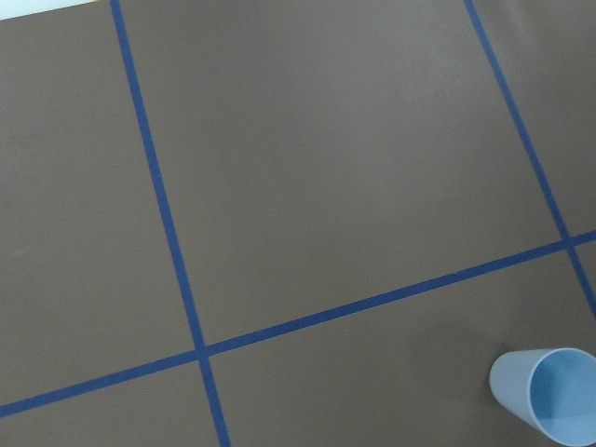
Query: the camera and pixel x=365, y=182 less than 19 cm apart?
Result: No.
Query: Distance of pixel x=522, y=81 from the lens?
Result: Approximately 44.2 cm.
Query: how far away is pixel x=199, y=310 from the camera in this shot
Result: Approximately 40.9 cm.
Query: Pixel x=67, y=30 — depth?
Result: Approximately 44.6 cm.
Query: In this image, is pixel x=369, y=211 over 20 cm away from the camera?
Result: Yes.
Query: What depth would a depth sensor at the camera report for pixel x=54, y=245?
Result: Approximately 41.6 cm.
